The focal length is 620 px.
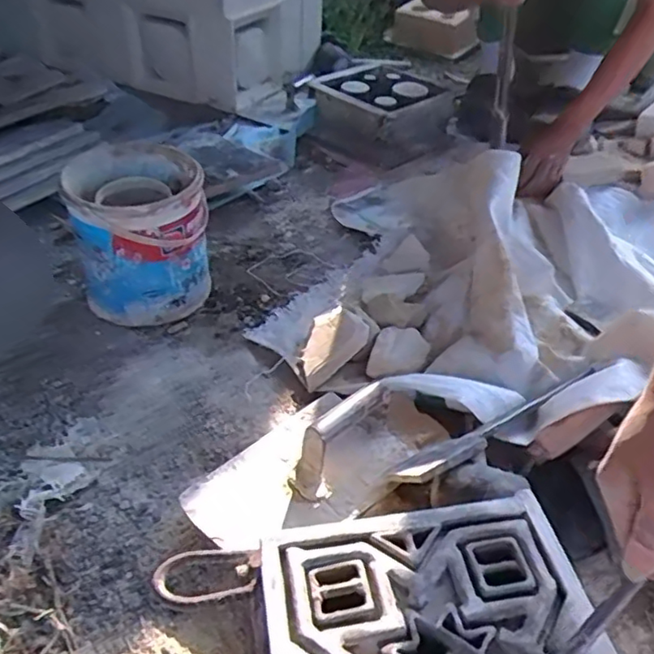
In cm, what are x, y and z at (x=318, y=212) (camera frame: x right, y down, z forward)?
(-1.5, -20.6, 110.4)

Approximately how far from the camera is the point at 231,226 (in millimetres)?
1051

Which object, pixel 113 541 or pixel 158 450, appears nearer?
pixel 113 541

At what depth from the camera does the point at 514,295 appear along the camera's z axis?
0.753 m

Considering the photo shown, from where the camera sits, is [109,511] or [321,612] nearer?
[321,612]

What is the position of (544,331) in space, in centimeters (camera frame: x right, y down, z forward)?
(31.0, 0.6, 87.8)

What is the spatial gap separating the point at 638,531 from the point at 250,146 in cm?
104.6

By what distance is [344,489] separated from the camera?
61.5 centimetres

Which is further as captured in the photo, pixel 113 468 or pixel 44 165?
pixel 44 165

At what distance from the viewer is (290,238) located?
1048 mm

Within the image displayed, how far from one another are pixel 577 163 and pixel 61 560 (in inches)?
44.88

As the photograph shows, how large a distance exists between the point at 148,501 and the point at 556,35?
1.248 meters

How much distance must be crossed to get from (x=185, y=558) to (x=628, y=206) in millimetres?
997

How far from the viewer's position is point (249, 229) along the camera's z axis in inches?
41.52

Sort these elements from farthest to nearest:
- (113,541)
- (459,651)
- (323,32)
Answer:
1. (323,32)
2. (113,541)
3. (459,651)

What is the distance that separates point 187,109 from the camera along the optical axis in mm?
1336

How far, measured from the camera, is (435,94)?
1.248 meters

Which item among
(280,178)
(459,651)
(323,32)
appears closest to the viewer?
(459,651)

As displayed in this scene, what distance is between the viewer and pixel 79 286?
2.924 ft

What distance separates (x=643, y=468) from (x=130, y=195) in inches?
27.32

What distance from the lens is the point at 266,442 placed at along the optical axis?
66.5 centimetres

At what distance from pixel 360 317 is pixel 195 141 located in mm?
577

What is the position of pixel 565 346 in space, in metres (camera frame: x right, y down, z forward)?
(0.334, 0.027, 0.863)
